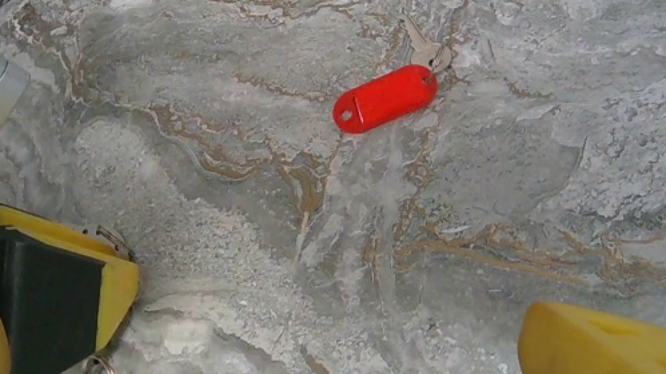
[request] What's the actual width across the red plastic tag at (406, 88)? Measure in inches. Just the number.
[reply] 0.8
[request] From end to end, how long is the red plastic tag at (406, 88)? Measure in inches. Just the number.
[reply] 1.9
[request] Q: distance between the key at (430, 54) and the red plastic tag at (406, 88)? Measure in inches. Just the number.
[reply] 0.9
